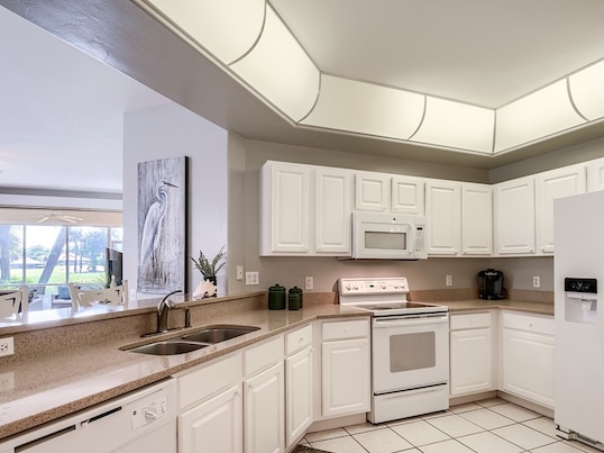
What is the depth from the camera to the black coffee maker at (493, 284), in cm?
398.0
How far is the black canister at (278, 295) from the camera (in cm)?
310.9
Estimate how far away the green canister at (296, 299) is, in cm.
313.5
